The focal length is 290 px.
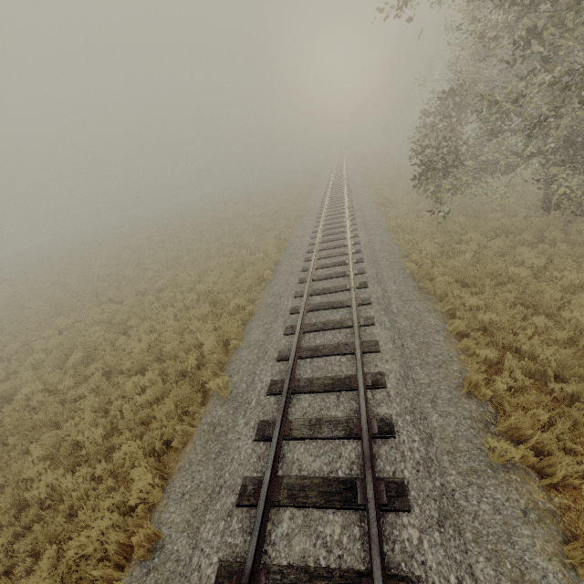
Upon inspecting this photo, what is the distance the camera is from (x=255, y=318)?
32.3 feet

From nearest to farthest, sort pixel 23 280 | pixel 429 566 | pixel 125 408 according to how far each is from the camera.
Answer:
pixel 429 566, pixel 125 408, pixel 23 280

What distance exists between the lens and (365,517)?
392cm

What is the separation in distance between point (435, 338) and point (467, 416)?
2.19m

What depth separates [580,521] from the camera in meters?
3.88

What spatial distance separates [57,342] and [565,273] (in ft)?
59.0

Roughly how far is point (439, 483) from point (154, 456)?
5719mm

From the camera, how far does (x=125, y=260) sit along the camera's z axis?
73.2ft

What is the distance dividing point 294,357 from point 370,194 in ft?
65.0

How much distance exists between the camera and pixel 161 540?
14.5ft

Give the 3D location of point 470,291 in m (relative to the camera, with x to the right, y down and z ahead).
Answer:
(5.39, -0.01, 8.83)

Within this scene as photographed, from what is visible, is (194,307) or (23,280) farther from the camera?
(23,280)

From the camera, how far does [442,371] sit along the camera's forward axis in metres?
5.98

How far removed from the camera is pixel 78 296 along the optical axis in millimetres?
17578

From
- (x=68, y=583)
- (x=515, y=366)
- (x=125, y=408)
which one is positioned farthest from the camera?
(x=125, y=408)

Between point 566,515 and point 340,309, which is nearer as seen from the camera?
point 566,515

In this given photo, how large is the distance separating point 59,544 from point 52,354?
24.7 feet

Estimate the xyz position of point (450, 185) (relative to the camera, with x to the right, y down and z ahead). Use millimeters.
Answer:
(5917, -3973, 10914)

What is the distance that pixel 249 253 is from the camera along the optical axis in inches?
703

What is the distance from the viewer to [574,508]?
402 cm
